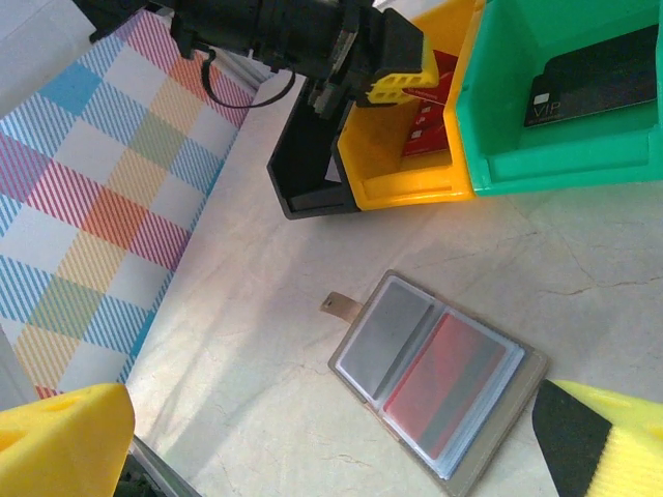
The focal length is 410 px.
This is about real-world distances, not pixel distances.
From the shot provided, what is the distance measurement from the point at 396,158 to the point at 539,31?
0.525ft

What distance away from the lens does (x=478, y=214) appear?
1.083 ft

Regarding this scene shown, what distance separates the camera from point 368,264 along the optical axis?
0.394 metres

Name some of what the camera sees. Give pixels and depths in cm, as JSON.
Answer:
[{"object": "red card", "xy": [451, 378], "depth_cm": 27.2}, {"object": "grey card", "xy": [388, 331], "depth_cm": 32.9}]

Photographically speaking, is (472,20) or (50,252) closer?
(472,20)

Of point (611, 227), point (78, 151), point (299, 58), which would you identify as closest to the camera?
point (611, 227)

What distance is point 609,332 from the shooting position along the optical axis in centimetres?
22.9

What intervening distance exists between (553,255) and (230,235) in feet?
1.588

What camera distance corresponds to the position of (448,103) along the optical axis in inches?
11.53

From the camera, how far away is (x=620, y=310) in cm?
23.1

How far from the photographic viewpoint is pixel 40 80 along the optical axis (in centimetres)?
25.3

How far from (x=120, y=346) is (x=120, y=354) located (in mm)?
15

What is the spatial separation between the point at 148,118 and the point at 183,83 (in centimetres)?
11.2

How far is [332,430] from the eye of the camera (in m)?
0.335

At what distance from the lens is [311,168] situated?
49.9cm

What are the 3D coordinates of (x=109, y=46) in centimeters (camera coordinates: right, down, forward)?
(-40.0, -37.5, 74.1)

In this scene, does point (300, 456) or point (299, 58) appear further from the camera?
point (300, 456)

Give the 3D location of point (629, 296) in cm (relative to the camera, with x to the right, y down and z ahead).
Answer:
(17.3, 2.7, 23.1)
